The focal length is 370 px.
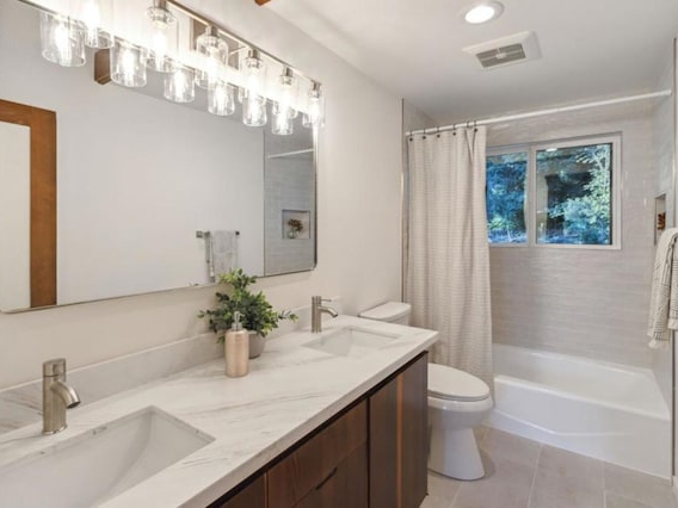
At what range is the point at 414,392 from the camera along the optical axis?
1592 mm

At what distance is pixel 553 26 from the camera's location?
71.0 inches

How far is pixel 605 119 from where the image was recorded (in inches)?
107

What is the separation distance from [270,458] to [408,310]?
5.69 feet

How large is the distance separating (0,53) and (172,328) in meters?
0.88

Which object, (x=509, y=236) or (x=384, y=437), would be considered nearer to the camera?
(x=384, y=437)

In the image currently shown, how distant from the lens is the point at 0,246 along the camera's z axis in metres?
0.91

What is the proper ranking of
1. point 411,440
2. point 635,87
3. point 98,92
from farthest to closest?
point 635,87
point 411,440
point 98,92

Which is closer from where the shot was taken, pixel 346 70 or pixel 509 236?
pixel 346 70

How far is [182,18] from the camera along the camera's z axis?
129 cm

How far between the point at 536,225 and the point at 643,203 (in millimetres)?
704

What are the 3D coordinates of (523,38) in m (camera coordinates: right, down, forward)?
(0.95, -1.11, 1.90)

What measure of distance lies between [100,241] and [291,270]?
84 centimetres

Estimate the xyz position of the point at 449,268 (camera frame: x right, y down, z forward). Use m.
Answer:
(0.78, 0.11, 2.60)

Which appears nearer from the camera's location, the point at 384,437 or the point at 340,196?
the point at 384,437

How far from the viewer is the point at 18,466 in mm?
783

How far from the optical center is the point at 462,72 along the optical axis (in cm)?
231

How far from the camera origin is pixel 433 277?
8.78 feet

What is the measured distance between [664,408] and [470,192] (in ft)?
5.51

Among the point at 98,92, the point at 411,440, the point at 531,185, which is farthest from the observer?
the point at 531,185

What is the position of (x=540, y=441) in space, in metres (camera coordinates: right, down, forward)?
(1.29, 1.21, 2.37)

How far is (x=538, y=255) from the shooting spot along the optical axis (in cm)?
305

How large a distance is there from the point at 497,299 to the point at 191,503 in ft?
10.0
